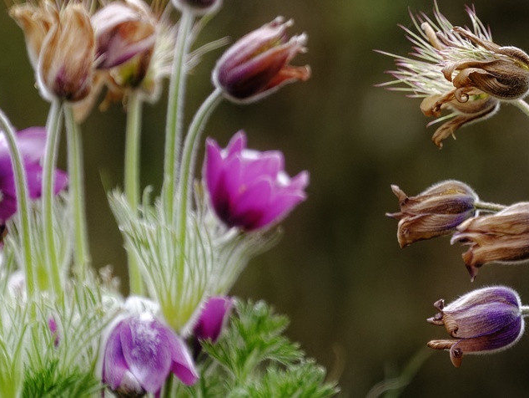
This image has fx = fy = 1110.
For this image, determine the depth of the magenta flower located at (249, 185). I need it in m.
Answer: 0.475 metres
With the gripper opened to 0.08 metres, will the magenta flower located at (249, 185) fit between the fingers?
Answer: yes
